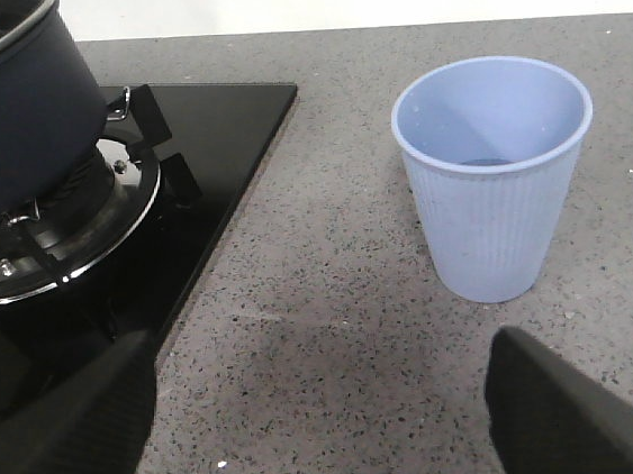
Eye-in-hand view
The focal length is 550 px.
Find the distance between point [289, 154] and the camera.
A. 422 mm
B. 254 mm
A
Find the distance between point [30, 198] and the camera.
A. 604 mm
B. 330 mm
B
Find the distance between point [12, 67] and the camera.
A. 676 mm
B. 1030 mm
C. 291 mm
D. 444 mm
C
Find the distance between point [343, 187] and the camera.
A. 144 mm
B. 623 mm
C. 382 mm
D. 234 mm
C
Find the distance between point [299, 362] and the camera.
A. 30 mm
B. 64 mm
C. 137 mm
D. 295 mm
D
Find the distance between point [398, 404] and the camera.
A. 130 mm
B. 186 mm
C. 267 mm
C
